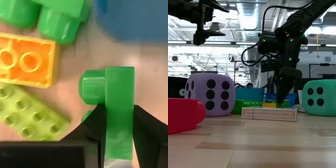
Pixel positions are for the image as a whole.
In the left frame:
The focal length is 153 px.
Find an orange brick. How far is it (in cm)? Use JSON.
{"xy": [5, 57], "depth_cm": 10.2}
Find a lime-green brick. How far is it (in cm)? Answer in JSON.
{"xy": [26, 118], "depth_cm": 11.8}
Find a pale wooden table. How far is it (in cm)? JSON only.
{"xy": [81, 56], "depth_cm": 12.3}
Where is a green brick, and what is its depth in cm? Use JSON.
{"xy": [118, 105], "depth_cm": 9.8}
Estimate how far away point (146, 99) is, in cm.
13.0
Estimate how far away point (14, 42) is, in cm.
10.0
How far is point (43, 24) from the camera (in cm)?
9.5
